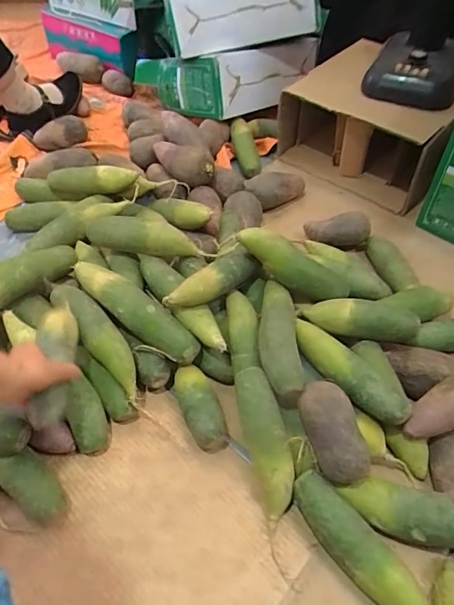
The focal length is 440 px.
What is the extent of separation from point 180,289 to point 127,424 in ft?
0.726

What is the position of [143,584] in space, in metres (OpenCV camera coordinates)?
(-0.103, 0.349, 0.538)

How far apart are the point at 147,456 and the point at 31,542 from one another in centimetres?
17.6

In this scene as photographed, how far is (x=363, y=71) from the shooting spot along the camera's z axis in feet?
3.206

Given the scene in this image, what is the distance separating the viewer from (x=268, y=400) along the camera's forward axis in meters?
0.592

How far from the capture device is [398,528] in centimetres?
54.0

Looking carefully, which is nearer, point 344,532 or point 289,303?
point 344,532

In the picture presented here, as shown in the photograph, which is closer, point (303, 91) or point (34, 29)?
point (303, 91)

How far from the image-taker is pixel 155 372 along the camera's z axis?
66.7cm

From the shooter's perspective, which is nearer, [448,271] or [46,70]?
[448,271]

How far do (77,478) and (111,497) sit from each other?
5.9 cm

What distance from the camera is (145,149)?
1041 millimetres

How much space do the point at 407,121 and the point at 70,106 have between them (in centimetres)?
83.6

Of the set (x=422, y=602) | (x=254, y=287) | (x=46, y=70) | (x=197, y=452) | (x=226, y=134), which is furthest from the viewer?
(x=46, y=70)

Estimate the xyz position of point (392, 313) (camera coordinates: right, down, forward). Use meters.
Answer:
(0.249, 0.016, 0.658)

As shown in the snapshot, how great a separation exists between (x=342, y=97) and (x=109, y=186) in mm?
544

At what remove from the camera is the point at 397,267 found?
32.79 inches

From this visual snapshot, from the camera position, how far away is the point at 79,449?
2.034 ft

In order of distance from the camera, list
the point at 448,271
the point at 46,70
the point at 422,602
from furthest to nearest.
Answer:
the point at 46,70 > the point at 448,271 > the point at 422,602

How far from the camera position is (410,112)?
972mm

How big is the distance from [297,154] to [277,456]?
0.804 metres

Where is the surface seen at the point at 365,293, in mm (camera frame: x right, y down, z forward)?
(230, -15, 726)

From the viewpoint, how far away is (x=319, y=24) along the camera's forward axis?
1056mm
